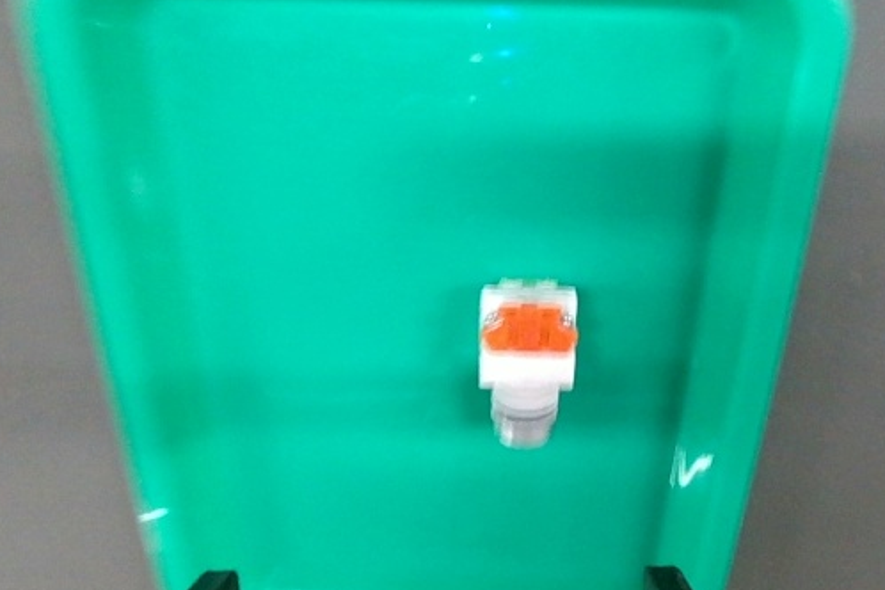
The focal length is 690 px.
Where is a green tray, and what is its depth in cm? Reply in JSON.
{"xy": [324, 128], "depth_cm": 25.7}
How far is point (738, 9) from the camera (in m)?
0.227
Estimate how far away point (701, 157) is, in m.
0.256
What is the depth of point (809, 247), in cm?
27.1
